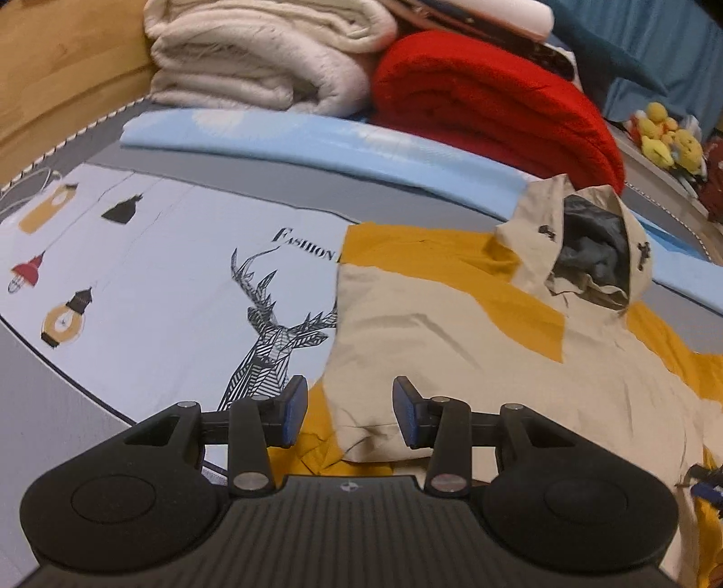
- How far does the camera sit from the spot at pixel [561, 145]? Use cm. Digits only.
= 51.0
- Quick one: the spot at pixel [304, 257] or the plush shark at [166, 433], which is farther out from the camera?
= Plush shark not found
- In this image, which is closer: the spot at pixel [249, 116] or the spot at pixel [239, 388]?
= spot at pixel [239, 388]
- Find the light blue folded cloth. Give the pixel, then the depth in cm.
= [316, 144], 52.4 cm
